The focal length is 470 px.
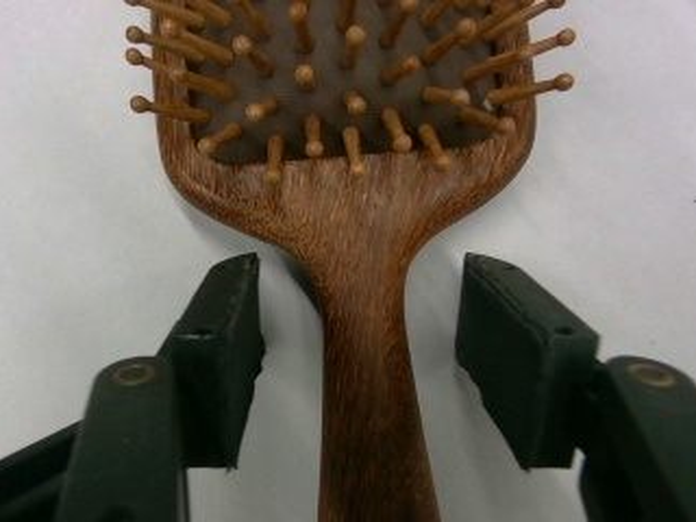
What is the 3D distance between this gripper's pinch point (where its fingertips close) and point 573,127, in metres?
0.07

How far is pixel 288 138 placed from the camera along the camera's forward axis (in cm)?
8.6

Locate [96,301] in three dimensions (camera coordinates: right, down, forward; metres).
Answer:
(-0.059, 0.010, 0.107)

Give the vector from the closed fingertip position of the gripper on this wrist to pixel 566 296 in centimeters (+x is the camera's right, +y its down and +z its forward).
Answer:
(5.0, 0.0, 0.2)

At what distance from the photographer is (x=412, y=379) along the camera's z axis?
88 mm

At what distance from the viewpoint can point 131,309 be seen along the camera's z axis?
10.8cm

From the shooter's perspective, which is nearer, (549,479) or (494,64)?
(494,64)

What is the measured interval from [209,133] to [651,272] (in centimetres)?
10.5

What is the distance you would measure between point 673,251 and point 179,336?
11.4 cm

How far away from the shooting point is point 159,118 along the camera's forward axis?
0.09 m

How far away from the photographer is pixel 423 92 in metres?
0.09

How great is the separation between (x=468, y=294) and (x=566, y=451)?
0.097ft

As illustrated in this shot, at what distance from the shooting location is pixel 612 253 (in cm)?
11.6

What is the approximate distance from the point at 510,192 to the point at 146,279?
8.9 centimetres

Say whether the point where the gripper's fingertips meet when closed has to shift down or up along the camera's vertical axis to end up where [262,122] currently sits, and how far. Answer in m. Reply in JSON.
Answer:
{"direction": "up", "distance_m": 0.034}

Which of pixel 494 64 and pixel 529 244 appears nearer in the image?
pixel 494 64

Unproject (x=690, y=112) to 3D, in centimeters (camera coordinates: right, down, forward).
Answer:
(8.4, -3.7, 12.2)

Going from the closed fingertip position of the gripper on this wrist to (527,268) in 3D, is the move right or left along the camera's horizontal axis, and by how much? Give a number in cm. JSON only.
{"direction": "right", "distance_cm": 4.1}

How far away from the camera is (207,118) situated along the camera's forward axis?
3.36 inches

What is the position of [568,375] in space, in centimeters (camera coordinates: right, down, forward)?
(3.1, 1.6, 6.8)

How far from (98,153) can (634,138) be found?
132mm

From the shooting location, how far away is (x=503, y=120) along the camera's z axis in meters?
0.09

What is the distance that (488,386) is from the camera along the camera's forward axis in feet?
0.27

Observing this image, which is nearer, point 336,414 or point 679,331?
point 336,414

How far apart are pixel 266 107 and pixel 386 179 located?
0.082 ft
